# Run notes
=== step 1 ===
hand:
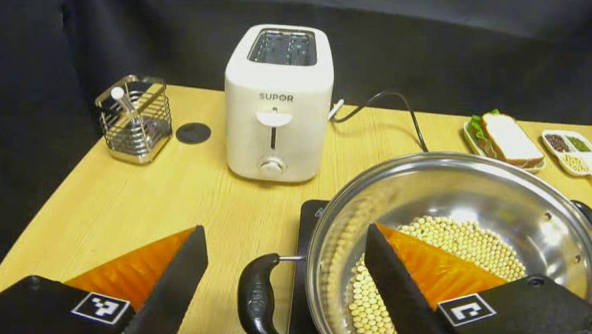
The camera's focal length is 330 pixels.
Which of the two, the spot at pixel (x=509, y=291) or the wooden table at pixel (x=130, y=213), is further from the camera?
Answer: wooden table at pixel (x=130, y=213)
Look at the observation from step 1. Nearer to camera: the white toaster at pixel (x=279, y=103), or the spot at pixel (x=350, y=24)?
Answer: white toaster at pixel (x=279, y=103)
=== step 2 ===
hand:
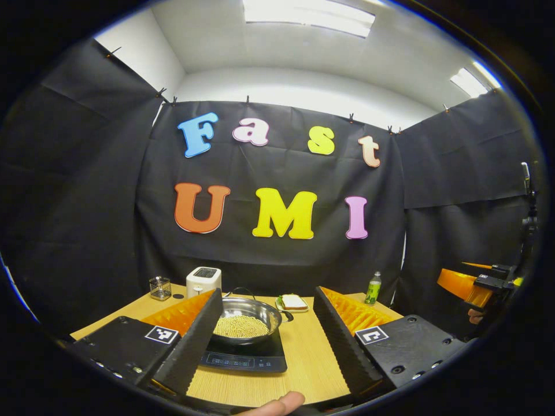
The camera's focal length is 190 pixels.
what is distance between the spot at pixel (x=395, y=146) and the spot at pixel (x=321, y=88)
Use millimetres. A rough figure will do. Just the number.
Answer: 818
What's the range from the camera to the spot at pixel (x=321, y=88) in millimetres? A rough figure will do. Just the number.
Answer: 1236
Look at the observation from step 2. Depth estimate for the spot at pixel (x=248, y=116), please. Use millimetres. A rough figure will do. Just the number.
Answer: 1047
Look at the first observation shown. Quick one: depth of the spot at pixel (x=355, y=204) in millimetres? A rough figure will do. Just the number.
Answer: 256
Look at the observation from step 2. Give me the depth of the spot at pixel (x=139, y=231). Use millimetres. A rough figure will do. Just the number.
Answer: 801
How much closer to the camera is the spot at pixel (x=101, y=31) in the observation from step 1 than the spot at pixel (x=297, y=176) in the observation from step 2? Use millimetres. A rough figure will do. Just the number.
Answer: 532
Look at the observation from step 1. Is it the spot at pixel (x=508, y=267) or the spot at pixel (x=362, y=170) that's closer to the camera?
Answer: spot at pixel (x=508, y=267)
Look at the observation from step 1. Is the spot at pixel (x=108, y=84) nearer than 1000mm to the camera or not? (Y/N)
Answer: Y.
